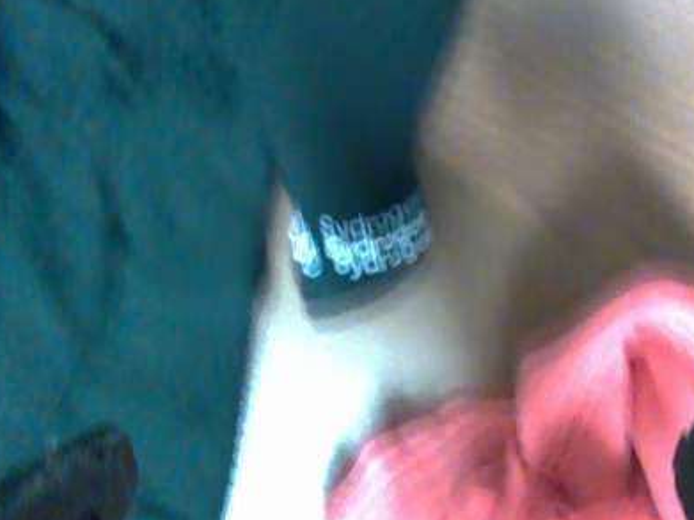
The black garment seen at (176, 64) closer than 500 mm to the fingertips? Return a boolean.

True

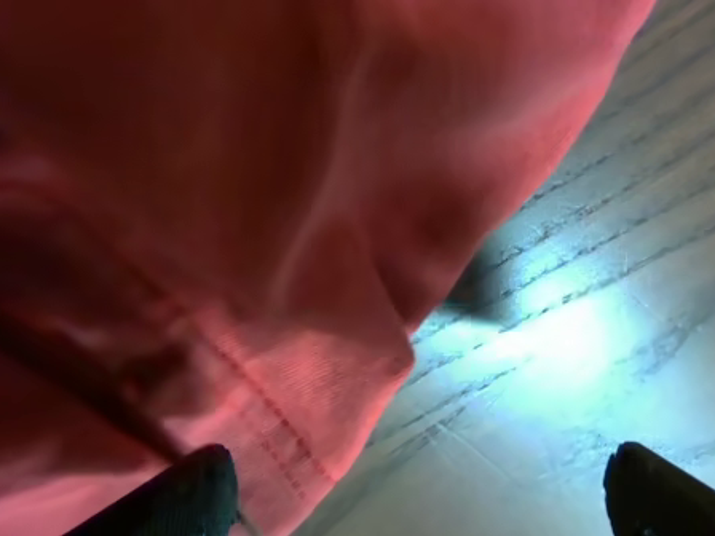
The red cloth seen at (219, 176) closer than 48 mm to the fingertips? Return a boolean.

False

